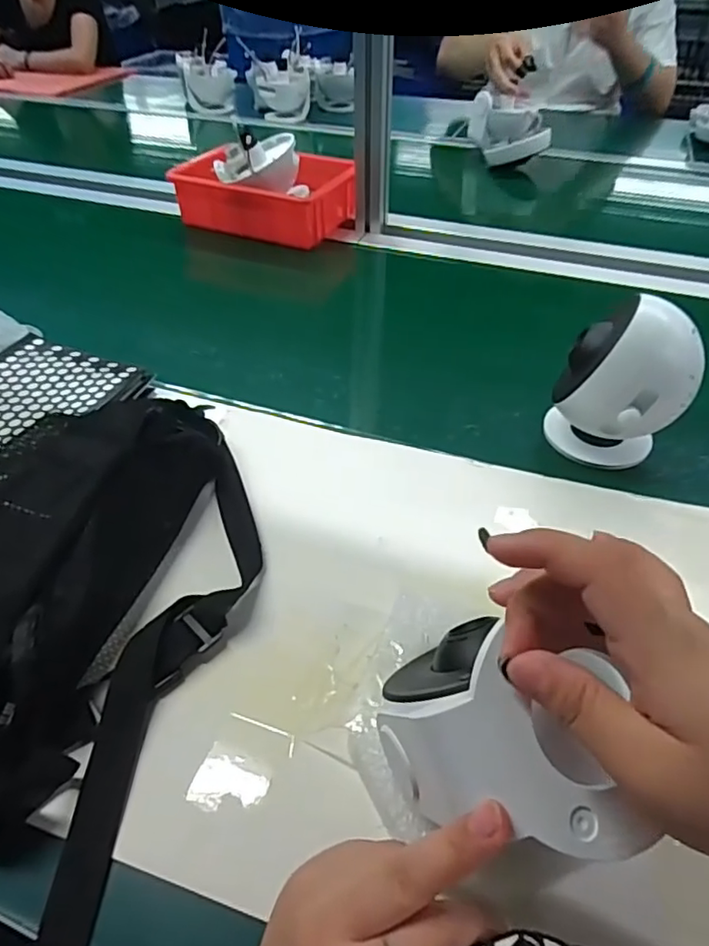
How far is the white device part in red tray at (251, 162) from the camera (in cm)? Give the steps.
Edge pixels: (213, 163), (298, 163)
Physical span: about 12.1 cm
Apparent span = 298 - 213 = 85 px
Focal length: about 580 px
Depth = focal length * physical span / apparent span = 580 * 12.1 / 85 = 82.6 cm
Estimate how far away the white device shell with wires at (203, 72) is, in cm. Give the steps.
Edge pixels: (204, 30), (227, 114)
Physical span: about 20.3 cm
Apparent span = sqrt((227 - 204)^2 + (114 - 30)^2) = 87 px
Depth = focal length * physical span / apparent span = 580 * 20.3 / 87 = 135.3 cm
